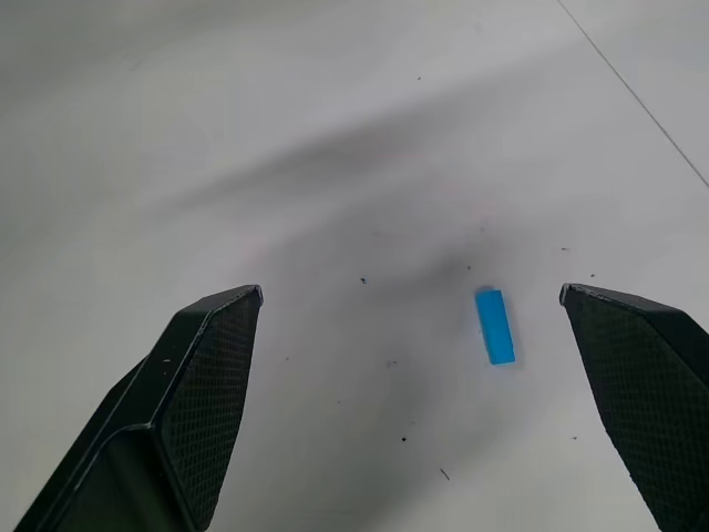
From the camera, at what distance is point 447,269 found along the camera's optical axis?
0.673ft

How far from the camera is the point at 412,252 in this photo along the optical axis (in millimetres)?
207

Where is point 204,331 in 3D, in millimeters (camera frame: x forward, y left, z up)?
(71, 23, -11)

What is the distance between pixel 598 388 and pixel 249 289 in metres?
0.075

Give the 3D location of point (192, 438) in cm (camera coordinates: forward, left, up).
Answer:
(6.5, 2.3, -2.6)

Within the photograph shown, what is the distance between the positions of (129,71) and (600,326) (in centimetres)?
23.3

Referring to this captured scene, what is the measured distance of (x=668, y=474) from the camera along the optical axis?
2.66 inches

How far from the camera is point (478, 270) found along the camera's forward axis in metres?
0.207

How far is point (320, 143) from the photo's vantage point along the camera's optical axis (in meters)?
0.219

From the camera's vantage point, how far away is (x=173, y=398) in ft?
0.201

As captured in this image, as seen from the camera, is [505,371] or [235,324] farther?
[505,371]

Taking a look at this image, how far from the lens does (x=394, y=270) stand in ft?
0.659

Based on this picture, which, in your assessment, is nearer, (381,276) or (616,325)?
(616,325)

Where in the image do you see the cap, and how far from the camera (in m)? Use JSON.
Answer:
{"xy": [495, 325], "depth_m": 0.192}

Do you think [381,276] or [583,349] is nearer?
[583,349]

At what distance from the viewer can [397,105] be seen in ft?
0.774

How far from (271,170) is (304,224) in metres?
0.032
